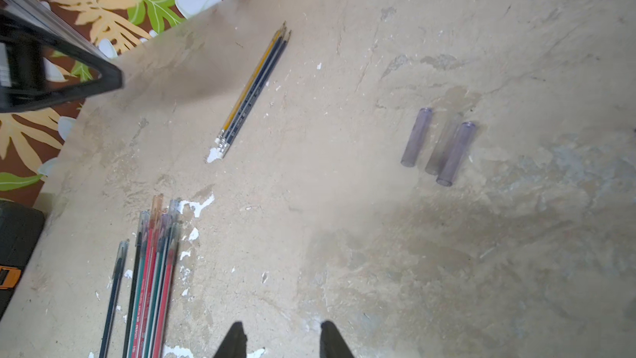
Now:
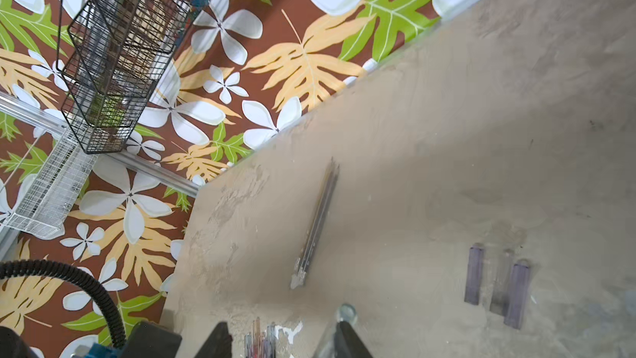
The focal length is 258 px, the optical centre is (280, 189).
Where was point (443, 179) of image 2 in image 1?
[406, 46]
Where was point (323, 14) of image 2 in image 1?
out of view
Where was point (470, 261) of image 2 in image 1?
[416, 124]
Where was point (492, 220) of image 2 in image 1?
[448, 85]
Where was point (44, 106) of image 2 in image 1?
out of view
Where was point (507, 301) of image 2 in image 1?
[445, 160]
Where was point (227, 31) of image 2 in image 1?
out of view
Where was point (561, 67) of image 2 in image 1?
out of view
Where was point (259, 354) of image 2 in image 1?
[155, 228]
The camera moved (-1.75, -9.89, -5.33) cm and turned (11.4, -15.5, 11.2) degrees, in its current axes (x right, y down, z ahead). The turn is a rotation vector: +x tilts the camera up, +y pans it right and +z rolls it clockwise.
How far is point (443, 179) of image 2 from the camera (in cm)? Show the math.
Same point in image 1: (406, 46)
Lens distortion: small, but non-square pixels can throw off triangulation
Estimated depth ~ 28.9 cm
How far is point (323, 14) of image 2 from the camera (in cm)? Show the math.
Same point in image 1: out of view, so can't triangulate
Estimated depth ~ 42.3 cm
